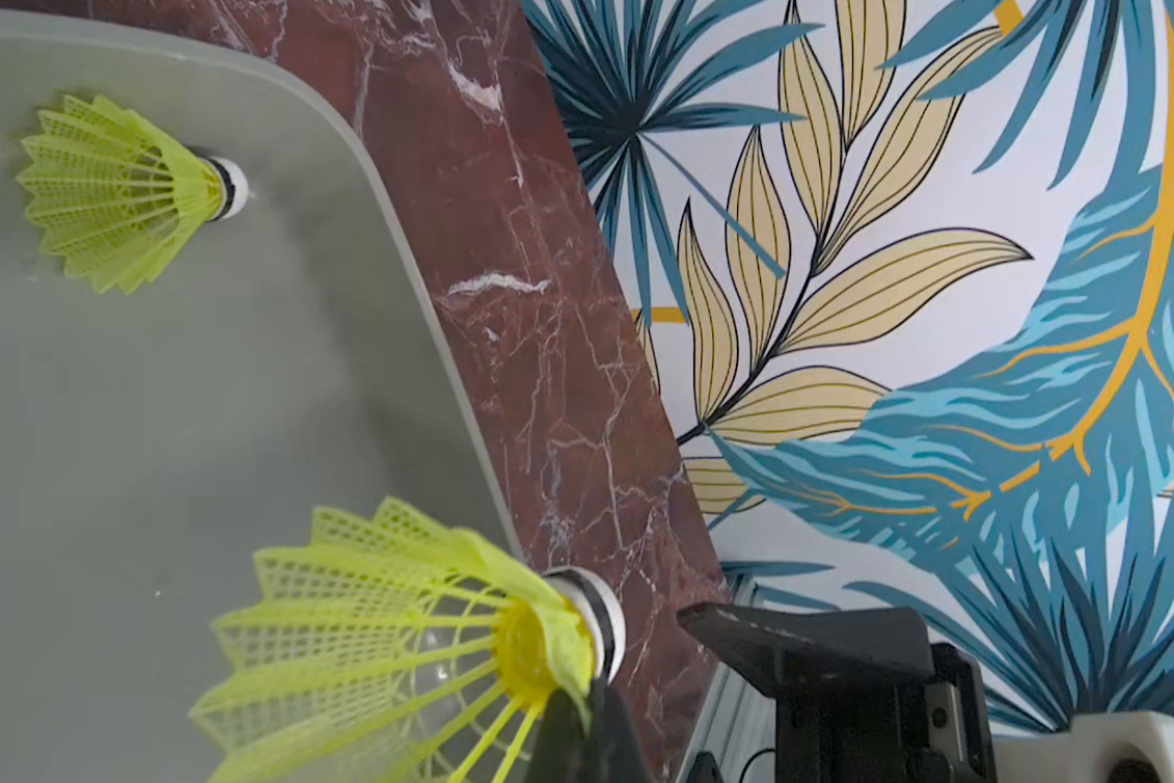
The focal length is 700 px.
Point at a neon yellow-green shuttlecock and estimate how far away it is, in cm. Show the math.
Pixel: (124, 193)
Edges: (68, 276), (152, 124)
Size in pixels = sqrt((152 - 68)^2 + (276 - 124)^2) = 174 px
True size ≈ 6.2 cm
Distance = focal length * true size / size in pixels = 700 * 6.2 / 174 = 24.9 cm
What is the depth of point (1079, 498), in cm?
60.4
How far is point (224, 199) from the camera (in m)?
0.301
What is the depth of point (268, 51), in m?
0.381
